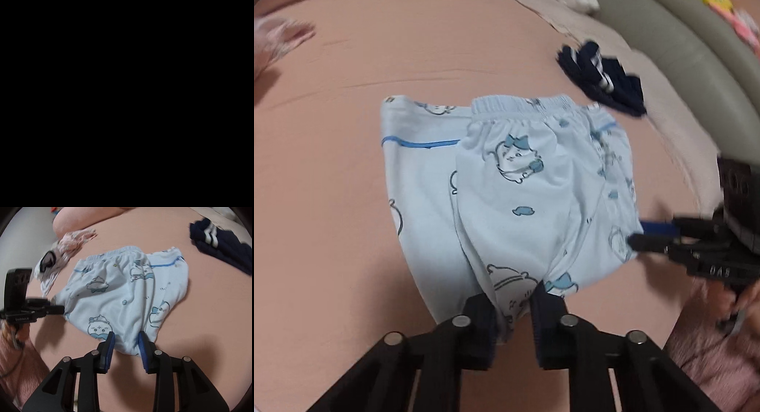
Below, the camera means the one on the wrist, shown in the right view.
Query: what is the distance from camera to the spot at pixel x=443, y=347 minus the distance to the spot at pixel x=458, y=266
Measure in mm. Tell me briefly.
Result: Close to -61 mm.
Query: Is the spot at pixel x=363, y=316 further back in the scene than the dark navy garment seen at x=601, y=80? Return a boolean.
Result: False
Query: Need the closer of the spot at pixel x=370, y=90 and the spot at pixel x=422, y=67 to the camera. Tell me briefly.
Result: Looks like the spot at pixel x=370, y=90.
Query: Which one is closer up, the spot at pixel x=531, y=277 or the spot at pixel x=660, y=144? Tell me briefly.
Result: The nearer one is the spot at pixel x=531, y=277.
